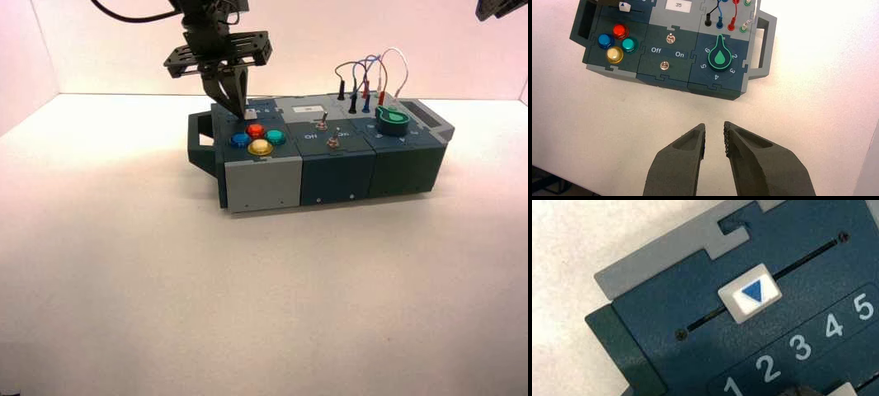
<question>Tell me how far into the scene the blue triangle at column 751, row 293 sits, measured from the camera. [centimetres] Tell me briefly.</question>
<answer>That's 12.6 cm.</answer>
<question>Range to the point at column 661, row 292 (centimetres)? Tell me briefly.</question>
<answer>Roughly 14.0 cm.</answer>
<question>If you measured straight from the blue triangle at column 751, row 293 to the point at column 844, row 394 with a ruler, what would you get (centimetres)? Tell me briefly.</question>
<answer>Straight line: 5.9 cm.</answer>
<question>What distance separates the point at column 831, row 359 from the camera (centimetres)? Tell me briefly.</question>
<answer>14.5 cm or so.</answer>
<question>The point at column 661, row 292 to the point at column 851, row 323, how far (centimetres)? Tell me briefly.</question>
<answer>Somewhere around 7.3 cm.</answer>
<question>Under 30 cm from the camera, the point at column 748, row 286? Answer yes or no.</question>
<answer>yes</answer>
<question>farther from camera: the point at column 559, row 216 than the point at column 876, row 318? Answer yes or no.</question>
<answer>yes</answer>
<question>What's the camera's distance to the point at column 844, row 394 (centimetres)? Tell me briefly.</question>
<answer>I'd estimate 14.3 cm.</answer>
